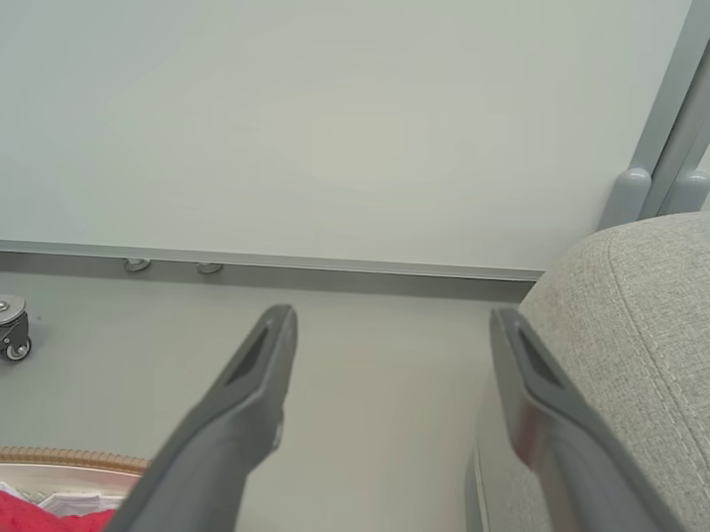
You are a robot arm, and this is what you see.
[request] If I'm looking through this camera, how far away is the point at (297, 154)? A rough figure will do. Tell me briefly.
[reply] The point at (297, 154) sits about 22 inches away.
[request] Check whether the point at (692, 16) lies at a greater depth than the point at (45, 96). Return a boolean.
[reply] False
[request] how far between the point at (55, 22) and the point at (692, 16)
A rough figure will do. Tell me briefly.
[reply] 24 inches
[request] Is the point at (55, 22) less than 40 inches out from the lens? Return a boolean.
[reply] True
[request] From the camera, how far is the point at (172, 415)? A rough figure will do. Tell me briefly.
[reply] Approximately 22 inches.
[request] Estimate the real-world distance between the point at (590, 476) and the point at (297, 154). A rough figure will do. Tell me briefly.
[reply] Roughly 21 inches.
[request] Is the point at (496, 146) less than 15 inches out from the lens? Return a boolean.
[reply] False
